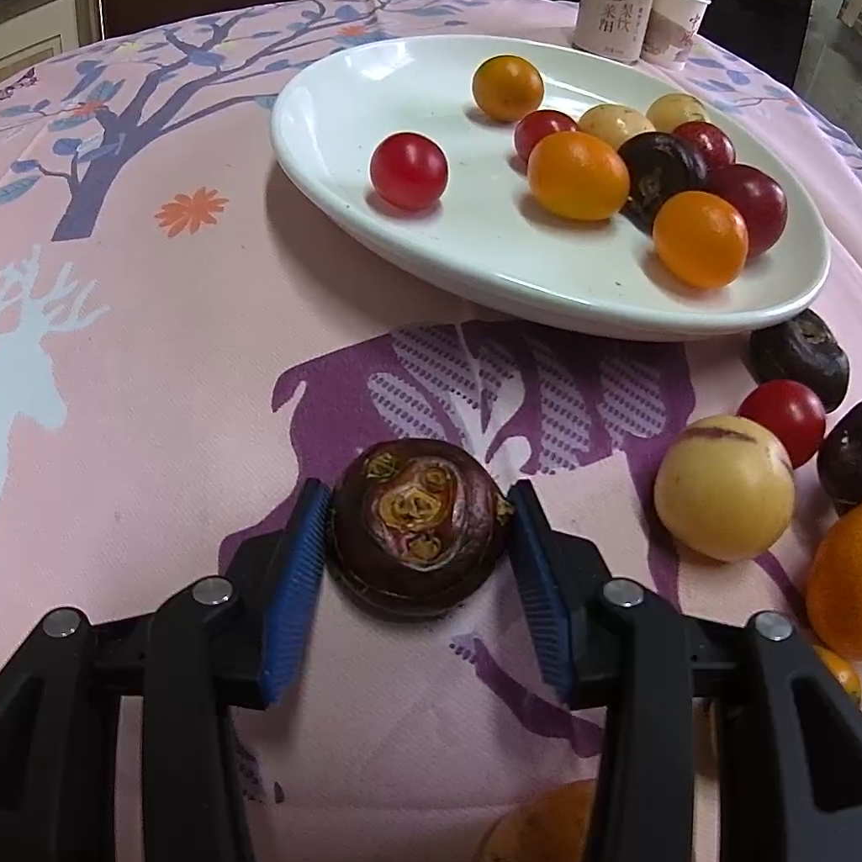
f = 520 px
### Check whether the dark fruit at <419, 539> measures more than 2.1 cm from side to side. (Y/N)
Y.

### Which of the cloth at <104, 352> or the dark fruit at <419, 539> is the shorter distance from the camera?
The dark fruit.

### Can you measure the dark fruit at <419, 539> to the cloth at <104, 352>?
12.6 cm.

